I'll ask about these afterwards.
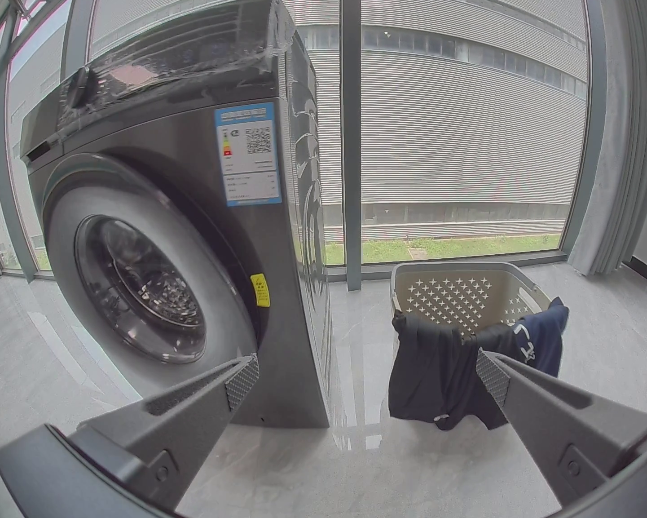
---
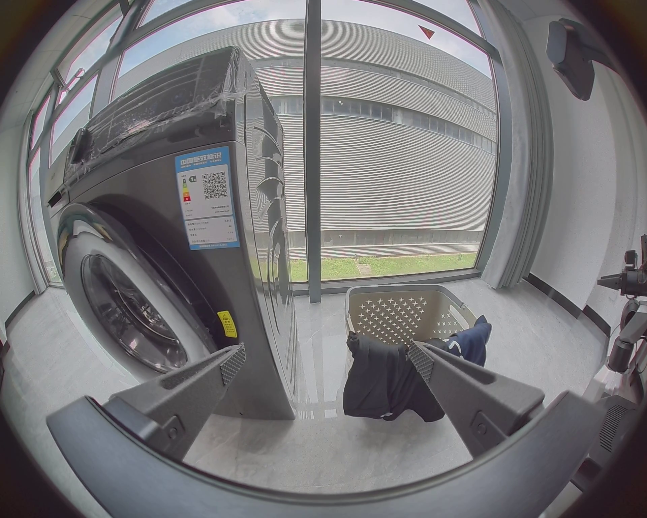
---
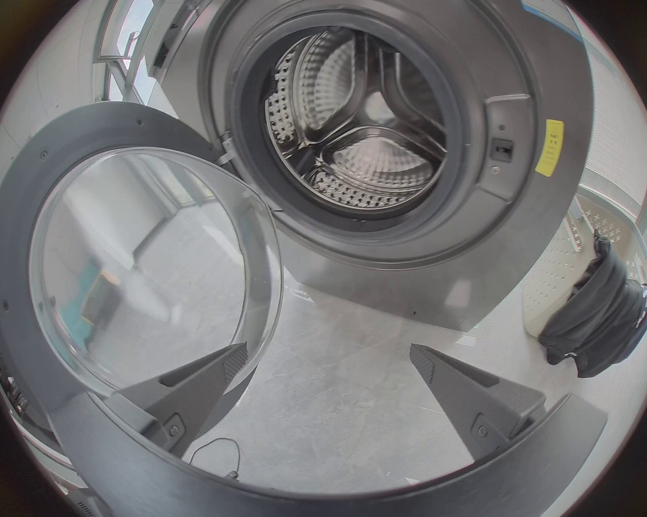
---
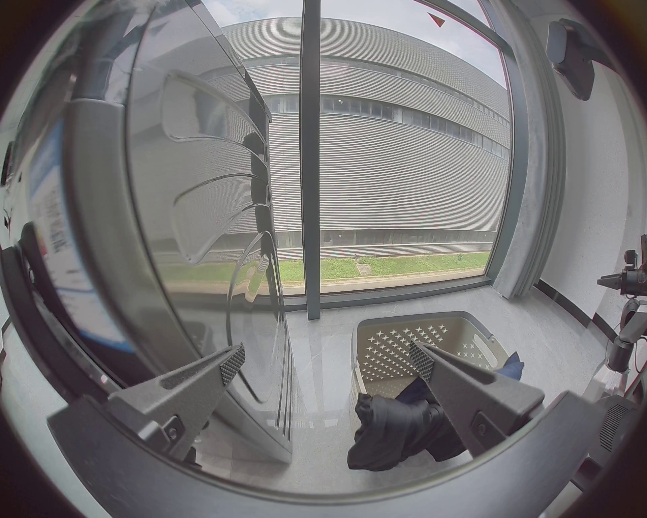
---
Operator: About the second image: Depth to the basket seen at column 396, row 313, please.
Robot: 60.0 cm
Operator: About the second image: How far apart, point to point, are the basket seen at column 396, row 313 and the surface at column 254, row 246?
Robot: 56.9 cm
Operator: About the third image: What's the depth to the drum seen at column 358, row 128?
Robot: 39.5 cm
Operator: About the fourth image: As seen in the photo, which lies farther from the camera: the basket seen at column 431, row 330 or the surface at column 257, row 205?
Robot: The basket seen at column 431, row 330
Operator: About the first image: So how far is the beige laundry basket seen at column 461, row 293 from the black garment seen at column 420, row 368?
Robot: 33.6 cm
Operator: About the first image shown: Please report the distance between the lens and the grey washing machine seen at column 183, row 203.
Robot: 25.0 cm
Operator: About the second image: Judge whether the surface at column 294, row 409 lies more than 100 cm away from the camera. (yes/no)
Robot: No
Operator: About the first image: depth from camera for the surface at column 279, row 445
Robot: 52.6 cm
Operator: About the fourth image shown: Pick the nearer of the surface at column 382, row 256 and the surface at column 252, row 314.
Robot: The surface at column 252, row 314
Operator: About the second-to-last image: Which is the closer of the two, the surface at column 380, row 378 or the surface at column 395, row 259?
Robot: The surface at column 395, row 259
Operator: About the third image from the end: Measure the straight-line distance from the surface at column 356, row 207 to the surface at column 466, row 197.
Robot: 88.3 cm
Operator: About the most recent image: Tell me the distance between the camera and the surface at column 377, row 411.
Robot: 20.6 cm
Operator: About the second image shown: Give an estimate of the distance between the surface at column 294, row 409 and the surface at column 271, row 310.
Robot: 41.9 cm
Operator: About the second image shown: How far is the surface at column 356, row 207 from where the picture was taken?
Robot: 98.4 cm
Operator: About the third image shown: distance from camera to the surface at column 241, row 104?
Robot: 17.9 cm
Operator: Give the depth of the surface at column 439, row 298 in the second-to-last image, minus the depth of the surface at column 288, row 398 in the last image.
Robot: -9.2 cm
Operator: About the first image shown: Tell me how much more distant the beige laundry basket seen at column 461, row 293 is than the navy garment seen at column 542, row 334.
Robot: 27.8 cm
